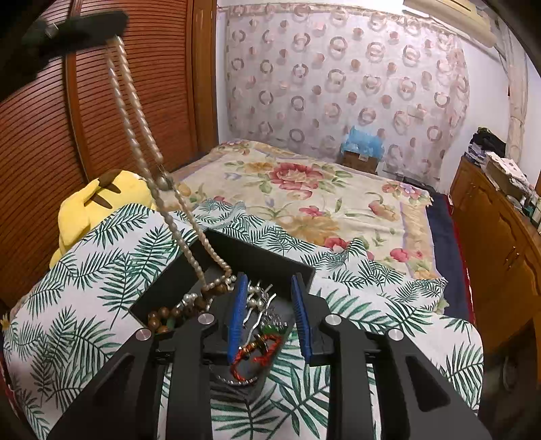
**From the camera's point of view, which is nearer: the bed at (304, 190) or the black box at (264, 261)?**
black box

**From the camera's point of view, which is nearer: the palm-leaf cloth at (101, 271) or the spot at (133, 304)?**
spot at (133, 304)

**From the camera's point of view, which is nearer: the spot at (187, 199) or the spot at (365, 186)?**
spot at (187, 199)

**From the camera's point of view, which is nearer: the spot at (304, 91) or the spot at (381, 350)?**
spot at (381, 350)

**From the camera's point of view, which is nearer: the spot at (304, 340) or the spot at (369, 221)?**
spot at (304, 340)

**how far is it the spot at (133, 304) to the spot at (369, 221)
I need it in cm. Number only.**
84

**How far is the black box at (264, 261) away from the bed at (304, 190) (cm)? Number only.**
79

